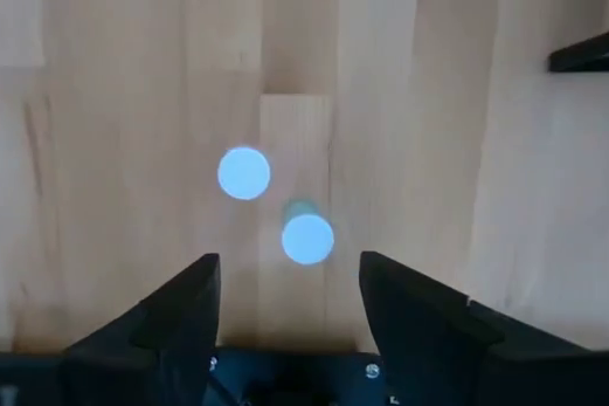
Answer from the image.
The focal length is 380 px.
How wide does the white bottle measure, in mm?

26

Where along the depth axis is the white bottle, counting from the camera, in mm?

187

